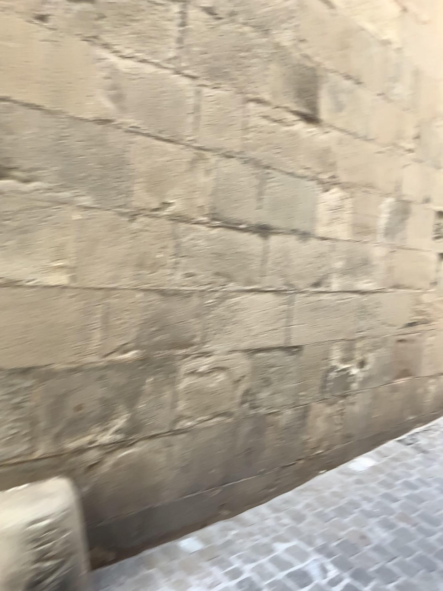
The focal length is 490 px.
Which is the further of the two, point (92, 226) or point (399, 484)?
point (399, 484)

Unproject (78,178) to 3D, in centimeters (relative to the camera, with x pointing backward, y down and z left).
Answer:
(-179, -42, 53)

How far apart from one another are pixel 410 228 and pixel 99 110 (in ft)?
7.82

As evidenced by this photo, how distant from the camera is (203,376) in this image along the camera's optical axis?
227cm

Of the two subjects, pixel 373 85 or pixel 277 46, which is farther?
pixel 373 85

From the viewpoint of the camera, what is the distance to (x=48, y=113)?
1699 mm

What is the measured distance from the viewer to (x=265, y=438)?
8.52 ft

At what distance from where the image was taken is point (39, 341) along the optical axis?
1.78 meters

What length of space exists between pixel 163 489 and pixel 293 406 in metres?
0.87

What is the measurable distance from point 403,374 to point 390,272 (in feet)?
2.72

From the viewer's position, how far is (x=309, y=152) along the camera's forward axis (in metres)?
2.56

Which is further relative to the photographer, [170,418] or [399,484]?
[399,484]

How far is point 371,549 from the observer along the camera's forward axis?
2.28 meters

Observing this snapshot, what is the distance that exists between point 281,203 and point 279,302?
503 mm

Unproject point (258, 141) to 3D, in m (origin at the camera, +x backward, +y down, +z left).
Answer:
(-2.30, -0.71, -0.17)

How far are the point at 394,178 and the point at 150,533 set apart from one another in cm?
253

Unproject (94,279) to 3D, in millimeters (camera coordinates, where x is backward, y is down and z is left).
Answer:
(-1882, -55, 490)

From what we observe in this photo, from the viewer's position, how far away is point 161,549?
2186 mm

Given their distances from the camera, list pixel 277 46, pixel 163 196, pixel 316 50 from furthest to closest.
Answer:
pixel 316 50, pixel 277 46, pixel 163 196

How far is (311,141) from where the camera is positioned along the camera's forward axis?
256cm

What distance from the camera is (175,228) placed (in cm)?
208

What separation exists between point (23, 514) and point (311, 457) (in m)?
1.76

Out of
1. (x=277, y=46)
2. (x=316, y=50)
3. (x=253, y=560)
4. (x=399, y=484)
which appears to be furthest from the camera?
(x=399, y=484)
